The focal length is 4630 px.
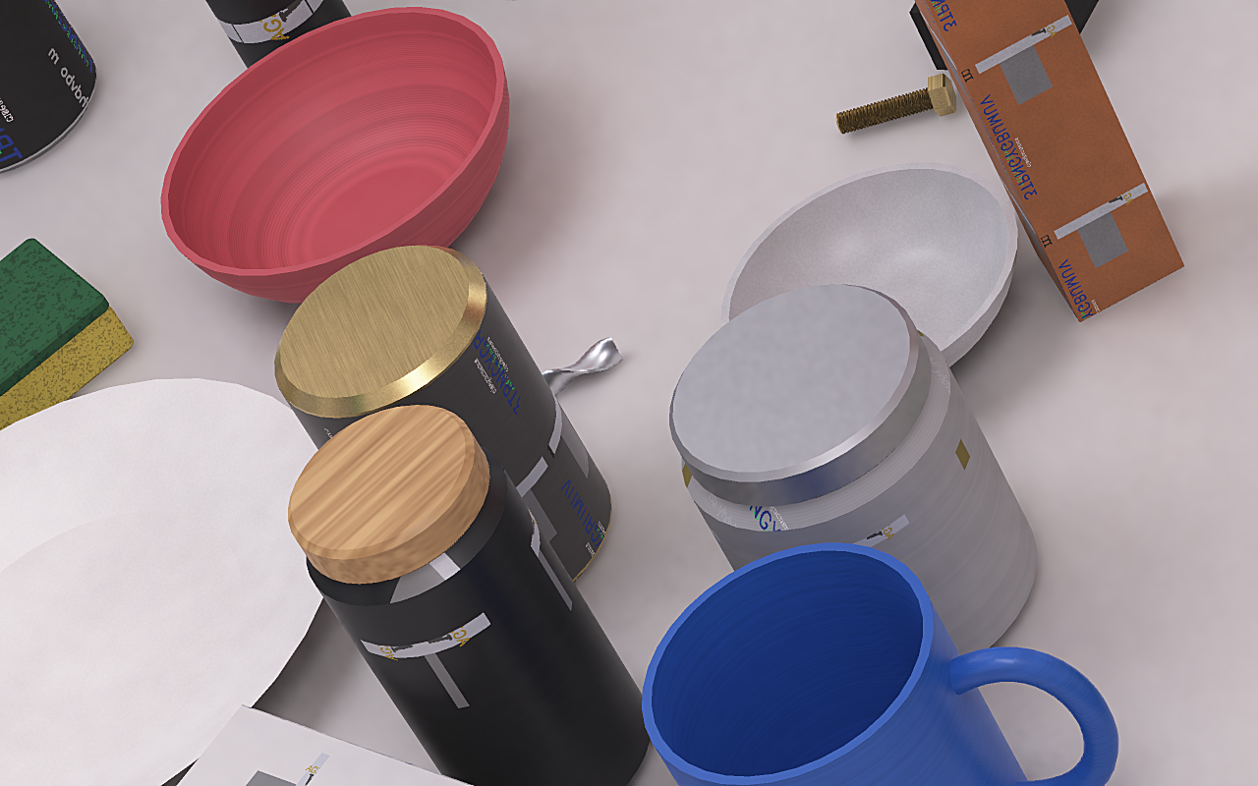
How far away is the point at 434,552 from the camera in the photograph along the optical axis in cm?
135.1

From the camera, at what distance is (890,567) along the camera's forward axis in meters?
1.31

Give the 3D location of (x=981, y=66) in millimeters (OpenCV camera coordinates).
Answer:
(109, -101, 1428)

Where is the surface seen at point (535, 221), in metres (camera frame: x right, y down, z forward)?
(-0.033, -0.061, 1.651)

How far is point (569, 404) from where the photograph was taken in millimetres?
1574

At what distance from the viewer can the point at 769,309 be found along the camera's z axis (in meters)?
1.40

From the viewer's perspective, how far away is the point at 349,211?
169.3 centimetres

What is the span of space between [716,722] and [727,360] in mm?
115

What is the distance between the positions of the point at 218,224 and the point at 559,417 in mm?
239

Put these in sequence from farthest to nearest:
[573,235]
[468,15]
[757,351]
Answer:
[468,15]
[573,235]
[757,351]

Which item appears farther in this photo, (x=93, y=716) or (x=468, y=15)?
(x=468, y=15)

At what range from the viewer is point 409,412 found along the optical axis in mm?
1382

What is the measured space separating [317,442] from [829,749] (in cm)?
20.2

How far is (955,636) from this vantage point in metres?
1.40

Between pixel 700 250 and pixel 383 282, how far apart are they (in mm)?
164

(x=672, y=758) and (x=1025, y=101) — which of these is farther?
(x=1025, y=101)

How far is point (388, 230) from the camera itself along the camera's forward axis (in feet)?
5.26
